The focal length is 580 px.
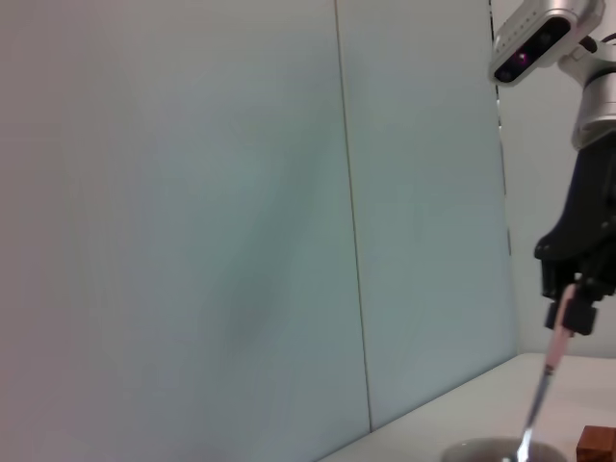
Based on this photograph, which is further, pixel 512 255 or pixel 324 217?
pixel 512 255

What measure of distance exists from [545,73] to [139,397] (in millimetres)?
746

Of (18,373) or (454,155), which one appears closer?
(18,373)

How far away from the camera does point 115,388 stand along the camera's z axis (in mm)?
454

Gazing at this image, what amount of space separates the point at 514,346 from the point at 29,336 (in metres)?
0.75

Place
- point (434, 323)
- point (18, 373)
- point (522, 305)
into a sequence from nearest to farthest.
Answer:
point (18, 373) → point (434, 323) → point (522, 305)

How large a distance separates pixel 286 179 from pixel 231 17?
0.529ft

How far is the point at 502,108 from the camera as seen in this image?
0.93 metres

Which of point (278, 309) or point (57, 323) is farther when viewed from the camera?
point (278, 309)

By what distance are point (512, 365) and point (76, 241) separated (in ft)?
2.23

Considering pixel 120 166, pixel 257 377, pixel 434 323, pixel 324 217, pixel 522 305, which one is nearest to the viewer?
pixel 120 166

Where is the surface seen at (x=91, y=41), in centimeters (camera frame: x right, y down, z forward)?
(-16.1, -14.8, 45.6)

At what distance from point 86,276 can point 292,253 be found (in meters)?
0.21

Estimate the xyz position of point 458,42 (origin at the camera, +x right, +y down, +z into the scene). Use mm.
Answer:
(227, -275, 853)

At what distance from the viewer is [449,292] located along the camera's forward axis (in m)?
0.80

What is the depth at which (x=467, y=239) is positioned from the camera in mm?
843

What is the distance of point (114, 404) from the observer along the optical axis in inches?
17.81

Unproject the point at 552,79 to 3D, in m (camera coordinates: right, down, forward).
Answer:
(0.375, -0.230, 0.884)

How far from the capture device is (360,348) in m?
0.66

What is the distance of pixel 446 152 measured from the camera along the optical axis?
0.81m

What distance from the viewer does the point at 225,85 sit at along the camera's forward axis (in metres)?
0.54

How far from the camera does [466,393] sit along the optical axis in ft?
2.52

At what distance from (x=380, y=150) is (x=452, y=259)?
0.21 metres
